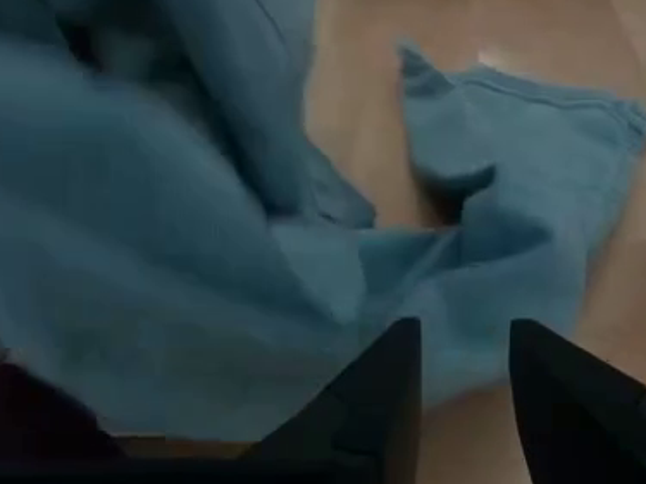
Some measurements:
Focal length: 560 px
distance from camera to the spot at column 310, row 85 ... 43.6 centimeters
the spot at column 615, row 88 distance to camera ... 38.4 centimeters
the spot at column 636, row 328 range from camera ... 24.7 centimeters
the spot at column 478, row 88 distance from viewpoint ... 38.6 centimeters
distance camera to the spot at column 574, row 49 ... 42.9 centimeters
